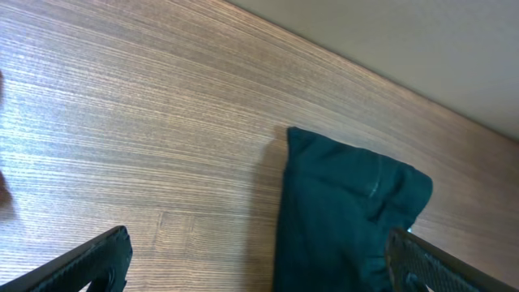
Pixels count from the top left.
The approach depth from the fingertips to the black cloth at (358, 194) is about 239 mm.
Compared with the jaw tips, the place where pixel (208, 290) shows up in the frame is lower.
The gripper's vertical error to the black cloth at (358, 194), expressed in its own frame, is 155 mm down.
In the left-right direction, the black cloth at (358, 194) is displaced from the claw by 141 mm to the right.
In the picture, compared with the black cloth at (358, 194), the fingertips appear lower.
